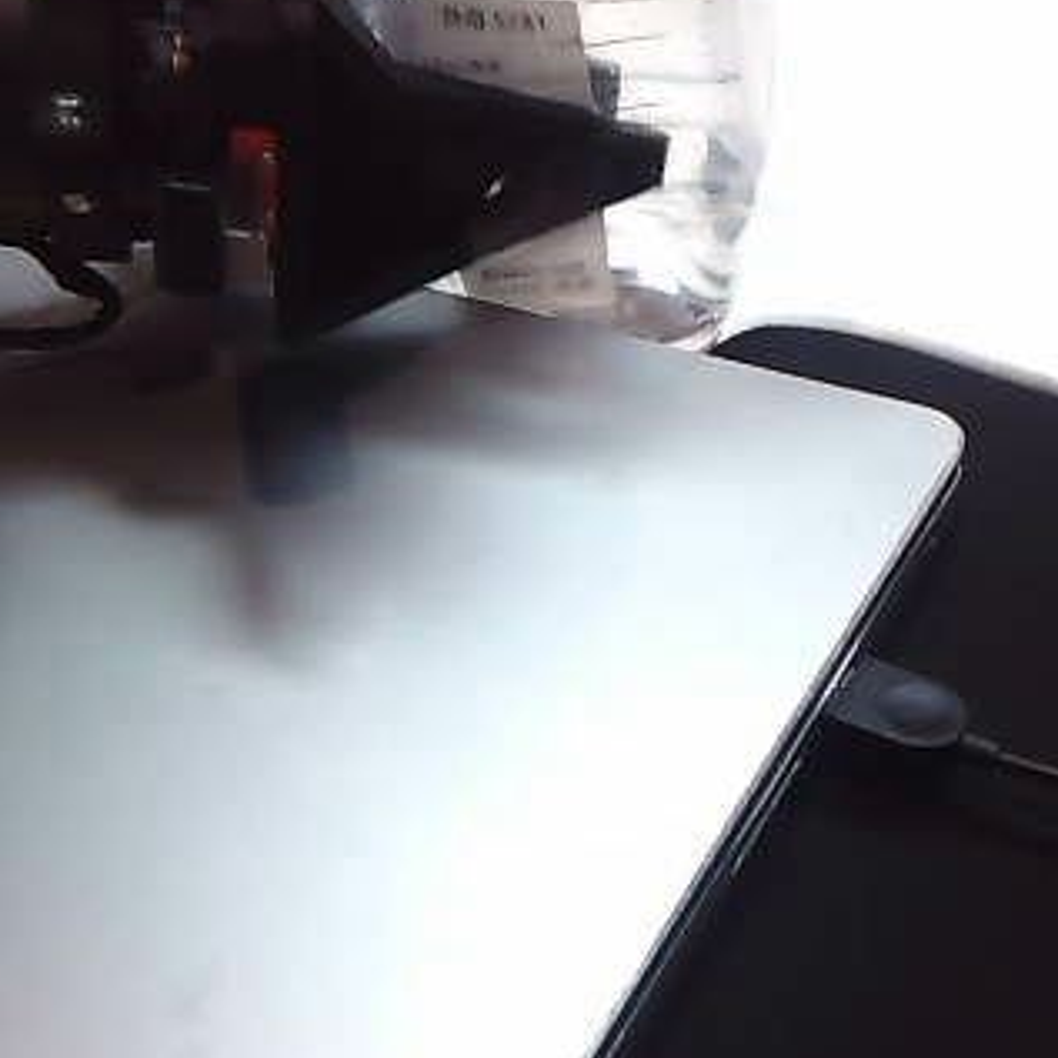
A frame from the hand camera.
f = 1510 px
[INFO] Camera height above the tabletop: 18.7 cm.
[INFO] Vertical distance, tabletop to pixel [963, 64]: 0.0 cm.
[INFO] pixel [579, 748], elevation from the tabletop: 2.5 cm.
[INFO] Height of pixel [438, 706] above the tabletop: 2.5 cm.
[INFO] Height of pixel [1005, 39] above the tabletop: 0.0 cm.
